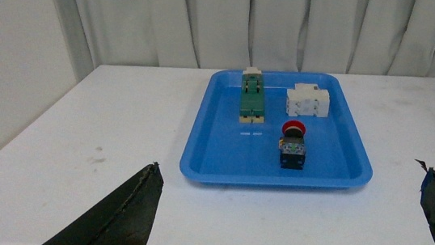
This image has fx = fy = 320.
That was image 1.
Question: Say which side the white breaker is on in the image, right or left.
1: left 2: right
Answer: 2

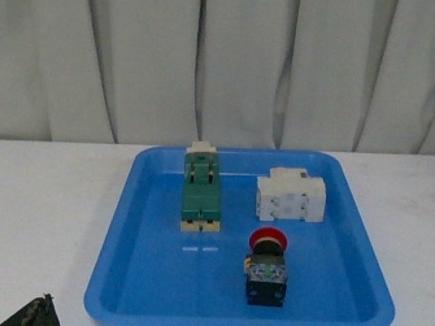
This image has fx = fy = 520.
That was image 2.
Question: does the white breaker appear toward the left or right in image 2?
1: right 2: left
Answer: 1

